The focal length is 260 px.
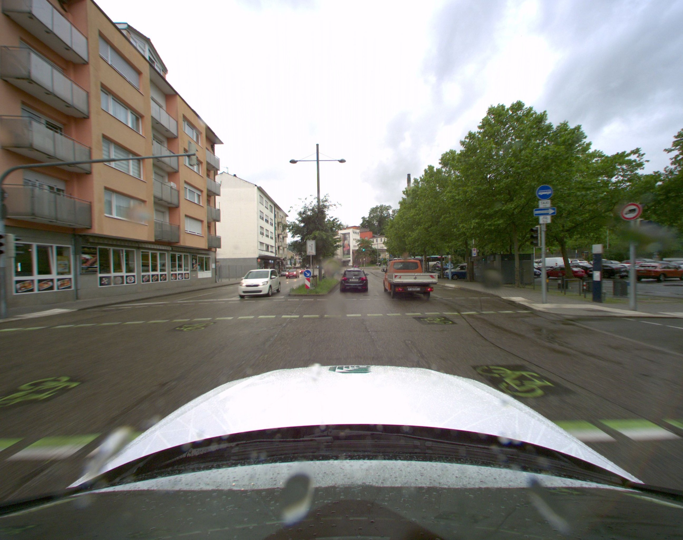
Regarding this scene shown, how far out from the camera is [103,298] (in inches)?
576

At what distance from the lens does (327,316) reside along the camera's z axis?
824cm

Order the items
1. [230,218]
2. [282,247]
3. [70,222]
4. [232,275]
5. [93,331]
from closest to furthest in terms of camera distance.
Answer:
1. [93,331]
2. [70,222]
3. [232,275]
4. [230,218]
5. [282,247]

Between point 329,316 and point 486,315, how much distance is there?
16.5 feet

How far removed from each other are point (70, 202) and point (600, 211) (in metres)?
42.1

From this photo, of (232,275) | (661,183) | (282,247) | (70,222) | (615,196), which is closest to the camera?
(70,222)

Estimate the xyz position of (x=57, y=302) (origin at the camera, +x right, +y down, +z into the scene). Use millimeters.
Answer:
(-14475, 1661, 12790)

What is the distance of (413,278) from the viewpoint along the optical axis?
36.8 feet

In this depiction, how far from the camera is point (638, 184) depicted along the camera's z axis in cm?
1915

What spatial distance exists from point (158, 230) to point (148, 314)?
12.7 meters

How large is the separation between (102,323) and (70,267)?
31.2 feet

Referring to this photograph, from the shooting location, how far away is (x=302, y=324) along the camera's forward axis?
23.0ft

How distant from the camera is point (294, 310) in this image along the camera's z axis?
9214mm

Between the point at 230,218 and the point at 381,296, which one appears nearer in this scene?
the point at 381,296

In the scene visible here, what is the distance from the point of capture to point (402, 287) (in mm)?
11710

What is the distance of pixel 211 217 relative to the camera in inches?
1068

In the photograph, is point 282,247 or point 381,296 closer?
point 381,296

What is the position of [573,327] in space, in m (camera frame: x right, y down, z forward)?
(5.80, 1.48, 6.54)

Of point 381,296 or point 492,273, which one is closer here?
point 381,296

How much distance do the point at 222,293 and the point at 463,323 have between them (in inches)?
587

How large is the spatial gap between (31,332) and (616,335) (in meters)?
14.6

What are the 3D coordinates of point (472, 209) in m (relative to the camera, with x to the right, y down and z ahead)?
(9.40, -4.30, 18.97)

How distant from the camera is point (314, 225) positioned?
16043 millimetres
